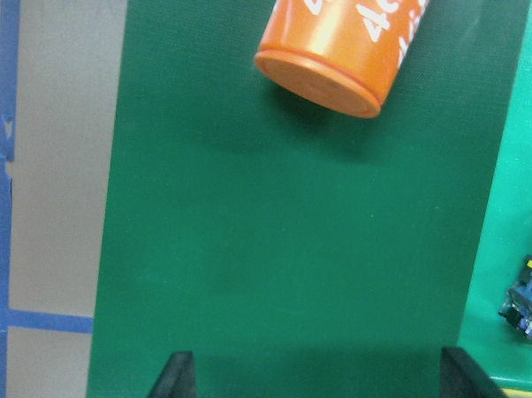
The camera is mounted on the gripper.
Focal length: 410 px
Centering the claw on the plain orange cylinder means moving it 4 millimetres right and 108 millimetres up.
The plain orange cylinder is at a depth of 122 millimetres.
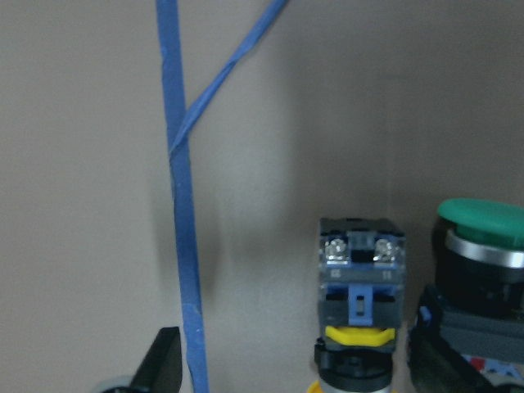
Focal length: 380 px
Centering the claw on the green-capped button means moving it 70 millimetres right and 51 millimetres up.
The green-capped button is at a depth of 138 millimetres.
